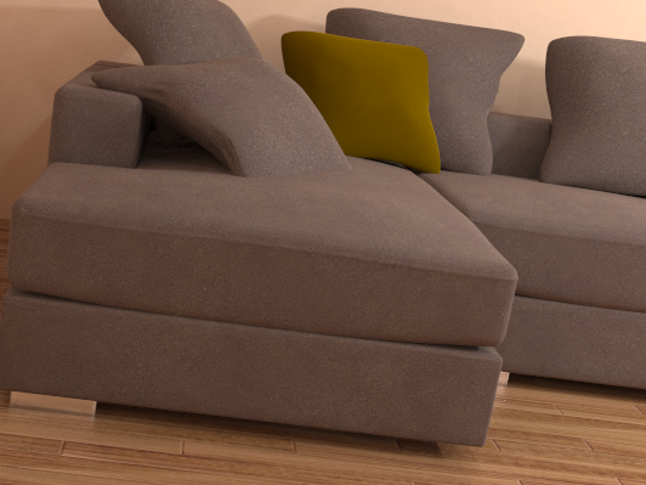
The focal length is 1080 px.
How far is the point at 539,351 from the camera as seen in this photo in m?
3.47

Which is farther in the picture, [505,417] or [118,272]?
[505,417]

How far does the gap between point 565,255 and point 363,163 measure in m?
0.77

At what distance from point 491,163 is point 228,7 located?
1.15 metres

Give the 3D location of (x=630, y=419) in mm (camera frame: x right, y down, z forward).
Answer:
(931, 541, 3384)

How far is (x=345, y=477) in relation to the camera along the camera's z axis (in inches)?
103

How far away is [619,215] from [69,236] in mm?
1823

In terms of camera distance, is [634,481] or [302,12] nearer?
[634,481]

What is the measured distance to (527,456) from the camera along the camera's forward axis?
2951mm

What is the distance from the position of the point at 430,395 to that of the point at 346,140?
54.8 inches

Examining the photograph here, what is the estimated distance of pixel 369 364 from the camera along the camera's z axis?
8.95ft

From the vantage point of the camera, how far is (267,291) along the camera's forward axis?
2.65m

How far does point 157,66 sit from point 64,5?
136cm

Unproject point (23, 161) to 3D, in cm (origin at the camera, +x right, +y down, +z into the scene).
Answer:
(-130, -35, 458)

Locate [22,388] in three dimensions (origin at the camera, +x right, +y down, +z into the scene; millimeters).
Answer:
(-755, 367, 2643)

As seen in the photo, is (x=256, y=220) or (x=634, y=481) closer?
(x=256, y=220)

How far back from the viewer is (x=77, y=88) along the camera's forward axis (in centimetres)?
316

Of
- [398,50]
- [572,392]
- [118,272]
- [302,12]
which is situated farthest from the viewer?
[302,12]

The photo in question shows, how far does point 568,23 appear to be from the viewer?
470 centimetres

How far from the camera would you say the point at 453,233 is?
2.90m

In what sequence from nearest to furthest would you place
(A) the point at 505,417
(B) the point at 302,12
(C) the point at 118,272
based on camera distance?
1. (C) the point at 118,272
2. (A) the point at 505,417
3. (B) the point at 302,12

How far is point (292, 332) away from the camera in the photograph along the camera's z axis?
2.69 meters

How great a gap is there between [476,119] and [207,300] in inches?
72.4
